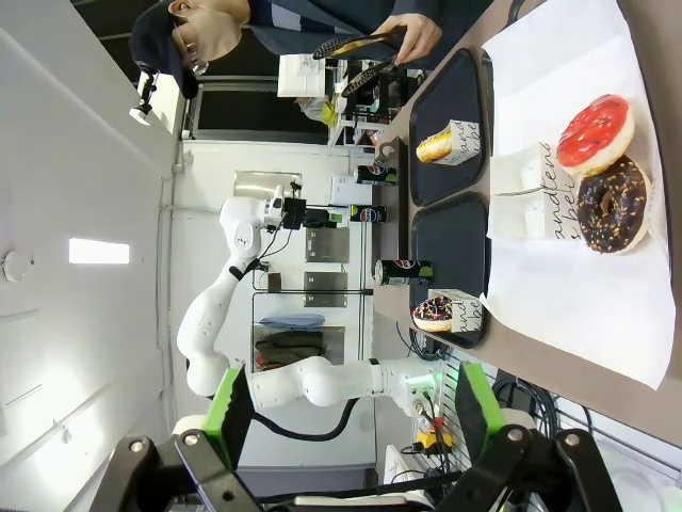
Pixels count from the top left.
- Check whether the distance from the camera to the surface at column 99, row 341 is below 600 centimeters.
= Yes.
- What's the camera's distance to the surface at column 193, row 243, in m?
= 4.210
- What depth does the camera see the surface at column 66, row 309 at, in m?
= 2.339
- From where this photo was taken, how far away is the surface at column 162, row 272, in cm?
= 395.3
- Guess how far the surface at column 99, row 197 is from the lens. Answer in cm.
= 277.5
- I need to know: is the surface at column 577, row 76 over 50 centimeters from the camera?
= No.
